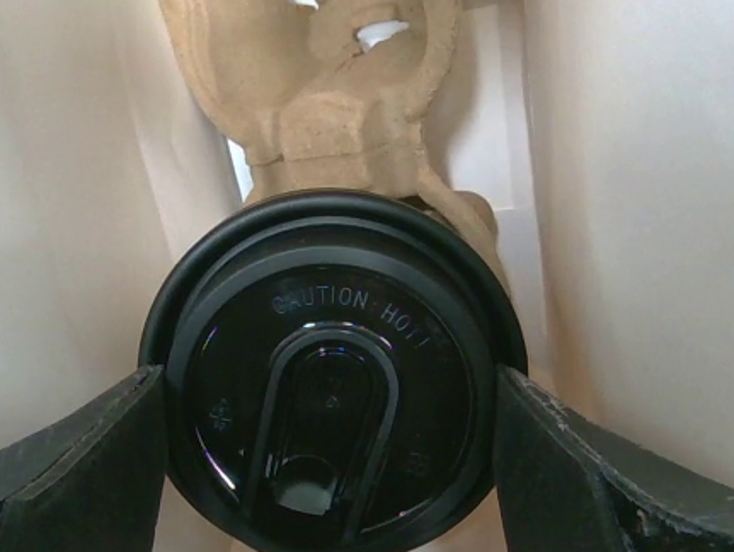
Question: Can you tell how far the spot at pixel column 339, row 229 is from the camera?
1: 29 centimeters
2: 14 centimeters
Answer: 2: 14 centimeters

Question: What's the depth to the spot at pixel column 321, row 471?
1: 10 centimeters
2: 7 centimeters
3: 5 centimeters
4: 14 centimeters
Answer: 4: 14 centimeters

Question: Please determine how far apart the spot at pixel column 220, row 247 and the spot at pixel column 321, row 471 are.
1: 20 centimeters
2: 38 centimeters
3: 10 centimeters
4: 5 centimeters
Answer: 4: 5 centimeters

